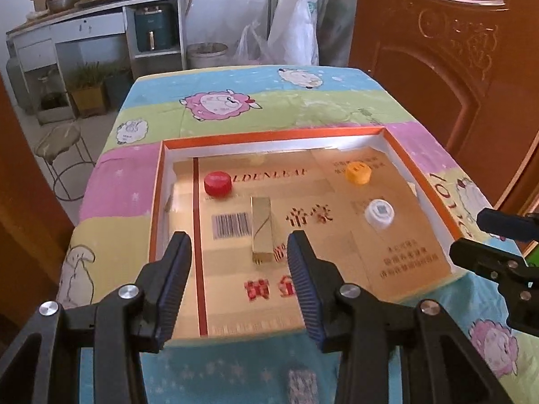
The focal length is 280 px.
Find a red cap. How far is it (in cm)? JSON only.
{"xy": [217, 184], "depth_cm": 29.0}
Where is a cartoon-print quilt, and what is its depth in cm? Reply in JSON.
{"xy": [252, 387], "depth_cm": 15.3}
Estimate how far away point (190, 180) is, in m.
0.31
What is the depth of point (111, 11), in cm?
129.6
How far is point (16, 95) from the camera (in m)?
1.62
